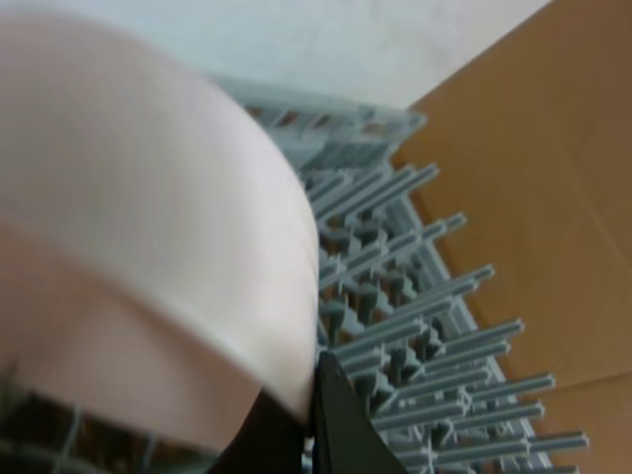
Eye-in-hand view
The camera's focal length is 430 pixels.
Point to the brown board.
(593, 198)
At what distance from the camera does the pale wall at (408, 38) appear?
43.8 cm
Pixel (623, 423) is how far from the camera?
48.6 cm
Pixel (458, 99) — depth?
55.3 cm
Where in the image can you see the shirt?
Not visible
